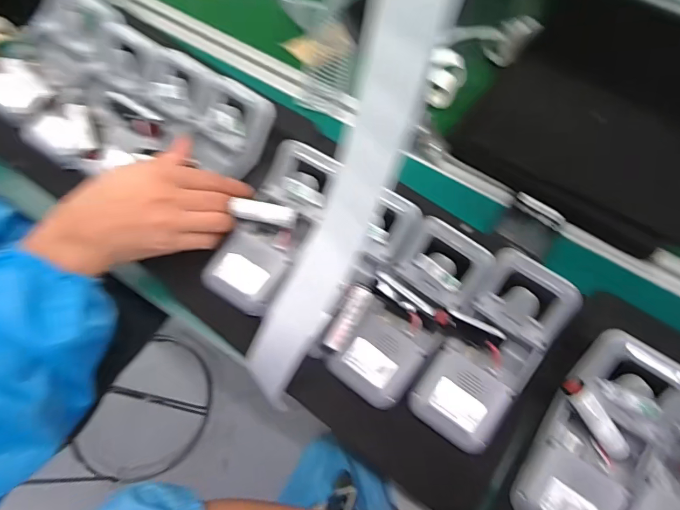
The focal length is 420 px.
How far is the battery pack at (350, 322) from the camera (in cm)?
37.2
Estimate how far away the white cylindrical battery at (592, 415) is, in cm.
34.3
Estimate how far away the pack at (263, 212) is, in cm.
41.0
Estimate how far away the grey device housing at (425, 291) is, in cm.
37.9
